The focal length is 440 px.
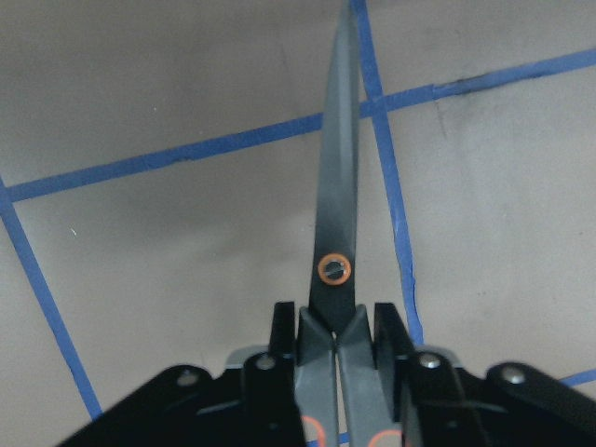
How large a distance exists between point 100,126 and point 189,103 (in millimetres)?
55

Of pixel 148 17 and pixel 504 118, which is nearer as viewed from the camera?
pixel 148 17

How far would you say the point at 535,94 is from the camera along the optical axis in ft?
0.914

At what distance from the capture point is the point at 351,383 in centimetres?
14.0

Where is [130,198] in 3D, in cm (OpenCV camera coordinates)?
(-11.0, -1.5, 27.5)

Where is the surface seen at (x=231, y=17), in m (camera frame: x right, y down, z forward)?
(-0.043, -0.119, 0.252)

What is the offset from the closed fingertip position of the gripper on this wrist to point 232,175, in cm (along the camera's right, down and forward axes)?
(-5.8, -6.8, 11.7)

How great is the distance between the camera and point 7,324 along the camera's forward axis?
0.948 feet

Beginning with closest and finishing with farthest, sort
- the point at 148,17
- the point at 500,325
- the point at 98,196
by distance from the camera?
the point at 148,17
the point at 98,196
the point at 500,325

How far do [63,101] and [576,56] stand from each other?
1.039ft

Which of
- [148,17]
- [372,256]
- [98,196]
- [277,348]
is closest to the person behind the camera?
[277,348]

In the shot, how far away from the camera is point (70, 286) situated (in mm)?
286

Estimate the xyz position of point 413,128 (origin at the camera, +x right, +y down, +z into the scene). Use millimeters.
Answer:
(69, -59, 278)

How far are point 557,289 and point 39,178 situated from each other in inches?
14.13

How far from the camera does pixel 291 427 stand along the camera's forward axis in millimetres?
79

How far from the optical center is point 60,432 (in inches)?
12.36

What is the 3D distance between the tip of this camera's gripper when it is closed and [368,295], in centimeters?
15.1

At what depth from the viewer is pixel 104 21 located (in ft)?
0.811

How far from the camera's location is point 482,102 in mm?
277

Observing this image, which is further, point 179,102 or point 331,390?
point 179,102

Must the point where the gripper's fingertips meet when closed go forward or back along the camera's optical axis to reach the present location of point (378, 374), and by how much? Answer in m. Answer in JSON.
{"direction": "back", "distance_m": 0.020}

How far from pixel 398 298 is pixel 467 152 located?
0.110m

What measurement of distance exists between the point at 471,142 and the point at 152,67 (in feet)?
0.668

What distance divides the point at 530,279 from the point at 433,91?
0.154 m

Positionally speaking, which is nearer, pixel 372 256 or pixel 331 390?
pixel 331 390

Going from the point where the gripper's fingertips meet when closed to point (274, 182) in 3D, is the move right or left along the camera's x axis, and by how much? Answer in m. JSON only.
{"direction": "left", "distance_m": 0.032}

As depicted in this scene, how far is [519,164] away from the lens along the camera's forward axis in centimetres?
29.0
